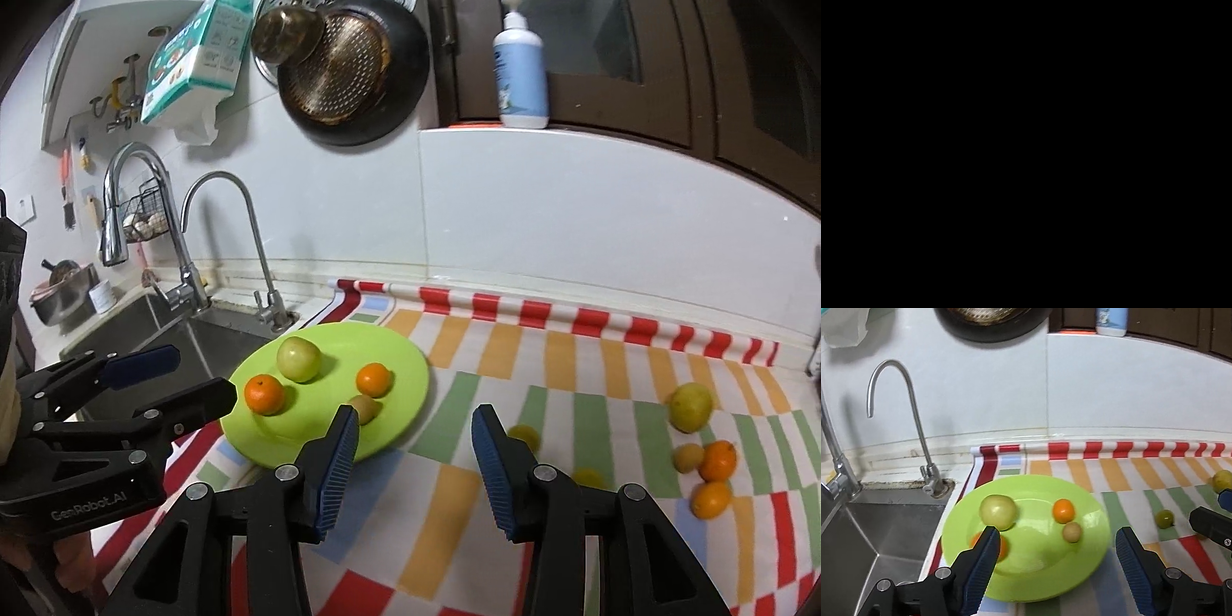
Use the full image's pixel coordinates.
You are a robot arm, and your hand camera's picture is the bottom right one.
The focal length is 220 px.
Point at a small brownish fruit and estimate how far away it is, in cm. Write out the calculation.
Pixel: (1072, 532)
Edges: (1072, 521), (1072, 543)
Size in the image = 543 - 521 = 22 px
Physical size: about 2.7 cm
Depth = focal length * physical size / size in the image = 220 * 2.7 / 22 = 27.0 cm
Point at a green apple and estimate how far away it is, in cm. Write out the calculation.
Pixel: (998, 512)
Edges: (980, 504), (1016, 518)
Size in the image = sqrt((1016 - 980)^2 + (518 - 504)^2) = 39 px
Physical size: about 5.0 cm
Depth = focal length * physical size / size in the image = 220 * 5.0 / 39 = 28.2 cm
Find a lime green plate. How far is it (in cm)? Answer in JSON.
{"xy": [1089, 545], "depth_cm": 25.5}
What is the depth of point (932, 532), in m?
0.306
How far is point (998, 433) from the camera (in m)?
0.432
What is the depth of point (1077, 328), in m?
0.382
